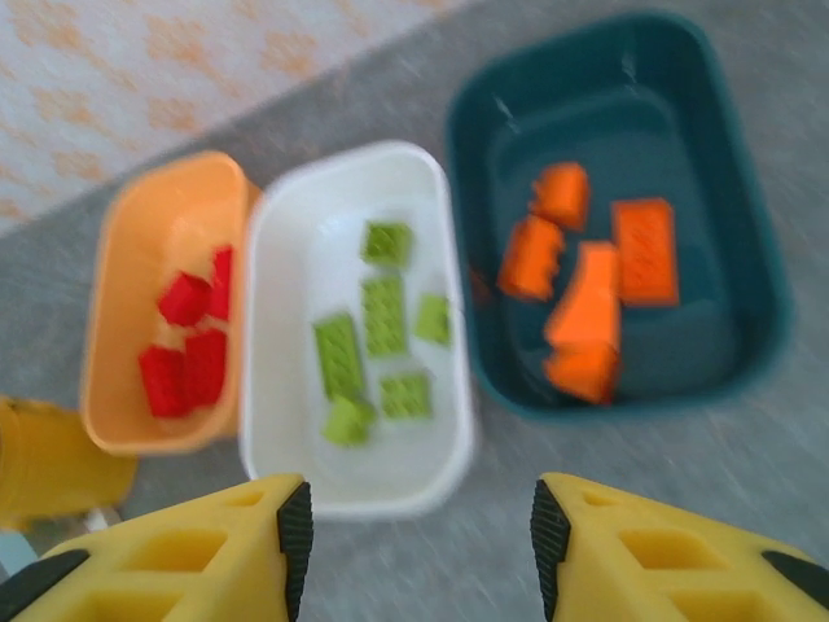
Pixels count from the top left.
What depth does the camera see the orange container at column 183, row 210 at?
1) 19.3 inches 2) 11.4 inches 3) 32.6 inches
1
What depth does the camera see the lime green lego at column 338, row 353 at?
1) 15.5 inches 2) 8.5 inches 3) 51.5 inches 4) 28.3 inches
1
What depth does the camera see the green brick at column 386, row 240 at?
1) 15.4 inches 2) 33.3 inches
1
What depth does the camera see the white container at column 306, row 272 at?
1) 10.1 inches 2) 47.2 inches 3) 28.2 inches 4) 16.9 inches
4
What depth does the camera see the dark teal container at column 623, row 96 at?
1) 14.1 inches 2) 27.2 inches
1
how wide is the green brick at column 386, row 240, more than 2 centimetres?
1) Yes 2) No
1
